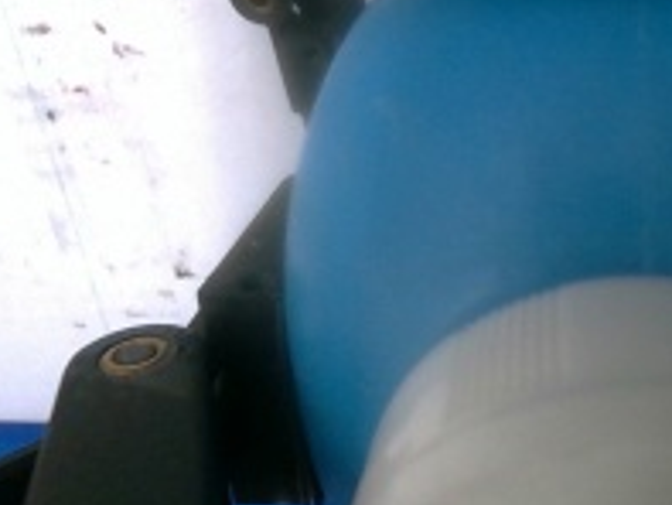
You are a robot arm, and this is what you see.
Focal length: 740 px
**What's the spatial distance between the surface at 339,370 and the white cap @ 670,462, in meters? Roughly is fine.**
about 0.04 m

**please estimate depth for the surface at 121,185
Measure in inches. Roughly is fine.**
about 12 in

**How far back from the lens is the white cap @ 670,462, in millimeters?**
about 50 mm

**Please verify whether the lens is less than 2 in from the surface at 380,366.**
no

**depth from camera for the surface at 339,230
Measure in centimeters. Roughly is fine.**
about 9 cm

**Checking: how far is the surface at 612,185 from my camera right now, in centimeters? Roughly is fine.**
about 7 cm

